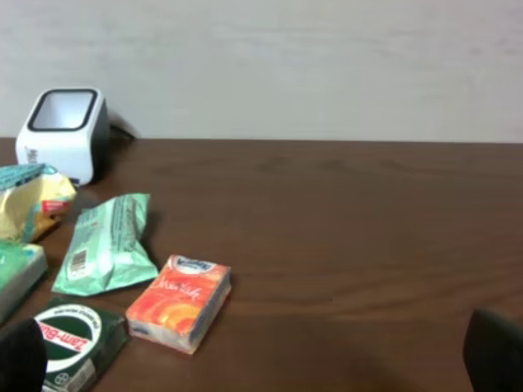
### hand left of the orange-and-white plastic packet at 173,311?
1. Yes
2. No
2. No

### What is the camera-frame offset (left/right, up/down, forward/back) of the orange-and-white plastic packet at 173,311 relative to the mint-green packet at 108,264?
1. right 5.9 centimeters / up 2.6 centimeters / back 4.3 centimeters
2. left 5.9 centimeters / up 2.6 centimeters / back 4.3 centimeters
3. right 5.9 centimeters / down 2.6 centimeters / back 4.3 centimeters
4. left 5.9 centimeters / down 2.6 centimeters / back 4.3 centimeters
3. right 5.9 centimeters / down 2.6 centimeters / back 4.3 centimeters

